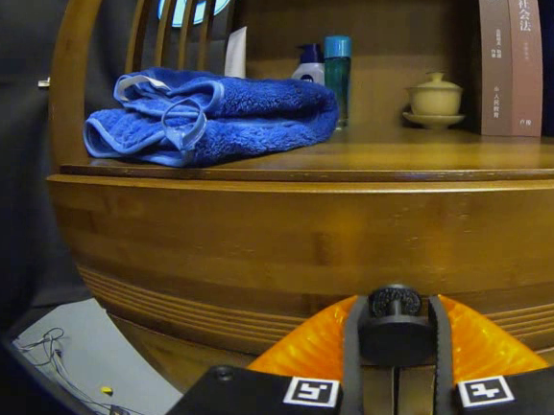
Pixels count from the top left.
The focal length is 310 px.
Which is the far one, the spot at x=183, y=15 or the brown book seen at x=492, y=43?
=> The spot at x=183, y=15.
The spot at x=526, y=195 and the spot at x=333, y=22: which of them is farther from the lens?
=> The spot at x=333, y=22.
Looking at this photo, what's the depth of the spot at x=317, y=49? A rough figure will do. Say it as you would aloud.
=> Three hundred eighty-five millimetres.
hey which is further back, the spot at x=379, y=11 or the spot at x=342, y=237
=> The spot at x=379, y=11.
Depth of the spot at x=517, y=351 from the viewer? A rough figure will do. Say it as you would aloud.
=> Seventy-one millimetres.
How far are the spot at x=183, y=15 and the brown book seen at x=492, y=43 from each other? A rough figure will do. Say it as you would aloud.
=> Three hundred seventy-eight millimetres.
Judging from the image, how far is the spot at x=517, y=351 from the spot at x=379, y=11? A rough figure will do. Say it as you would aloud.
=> Five hundred five millimetres.
